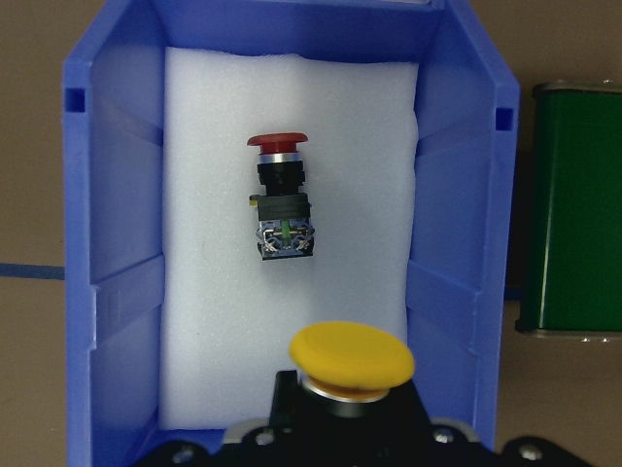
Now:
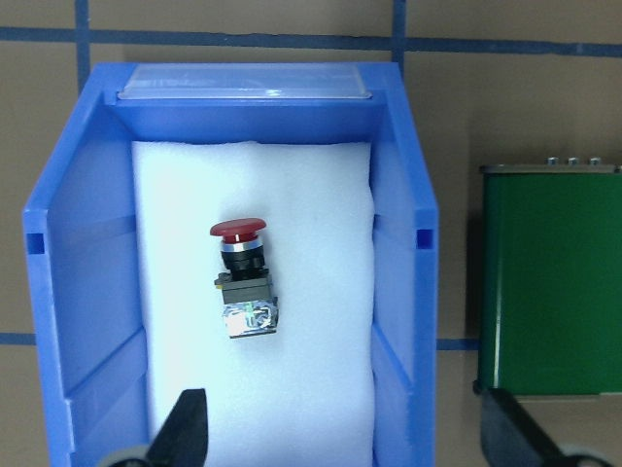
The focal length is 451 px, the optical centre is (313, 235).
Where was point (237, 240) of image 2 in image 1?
[277, 151]
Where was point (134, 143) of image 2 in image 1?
[169, 49]
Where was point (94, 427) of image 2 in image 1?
[116, 334]
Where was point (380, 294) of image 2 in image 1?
[425, 220]
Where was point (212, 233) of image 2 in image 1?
[250, 142]
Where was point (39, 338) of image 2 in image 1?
[68, 211]
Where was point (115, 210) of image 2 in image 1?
[146, 110]
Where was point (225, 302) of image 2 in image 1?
[261, 218]
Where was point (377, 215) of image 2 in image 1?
[422, 139]
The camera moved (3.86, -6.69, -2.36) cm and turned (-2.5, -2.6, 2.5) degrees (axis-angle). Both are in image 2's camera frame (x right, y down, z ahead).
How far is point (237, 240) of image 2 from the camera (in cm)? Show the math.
Match in image 1: (277, 151)
Lens distortion: small
With the camera's turn undone = (277, 151) rotated by (2.5, 2.6, -2.5) degrees = (293, 132)
Parallax in y = 132 - 240 = -108 px
Pixels from centre = 132 - 235 = -103 px
Depth = (focal length * move down - pixels from centre * move ahead) / parallax = (451 * (-6.69) - (-103) * (-2.36)) / (-108) = (-3017.19 - 243.08) / (-108) = -3260.27 / (-108) = 30.2 cm
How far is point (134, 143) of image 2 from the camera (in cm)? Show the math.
Match in image 1: (169, 49)
Lens distortion: small
With the camera's turn undone = (169, 49) rotated by (2.5, 2.6, -2.5) degrees = (180, 34)
Parallax in y = 34 - 143 = -109 px
Pixels from centre = 34 - 235 = -201 px
Depth = (focal length * move down - pixels from centre * move ahead) / parallax = (451 * (-6.69) - (-201) * (-2.36)) / (-109) = (-3017.19 - 474.36) / (-109) = -3491.55 / (-109) = 32.0 cm
